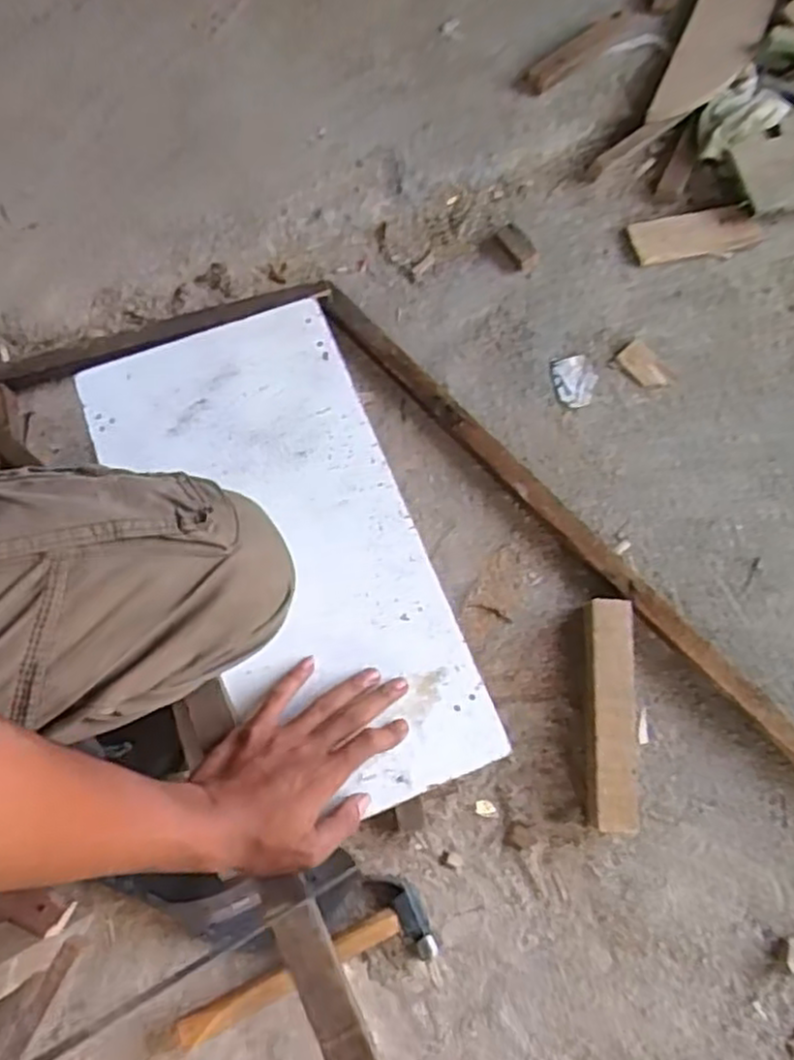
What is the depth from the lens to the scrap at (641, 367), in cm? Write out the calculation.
Opposite edges: (625, 345), (665, 386)
True size across the view ≈ 7.3 cm
Size in pixels = √((665 − 625)² + (386 − 345)²) = 57 px
Focal length ≈ 740 px
Depth = focal length × true size ÷ size in pixels = 740 × 7.3 ÷ 57 = 94.8 cm
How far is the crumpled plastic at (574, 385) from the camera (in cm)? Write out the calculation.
Opposite edges: (575, 355), (575, 410)
True size across the view ≈ 6.9 cm
Size in pixels = 410 − 355 = 55 px
Depth = focal length × true size ÷ size in pixels = 740 × 6.9 ÷ 55 = 92.8 cm
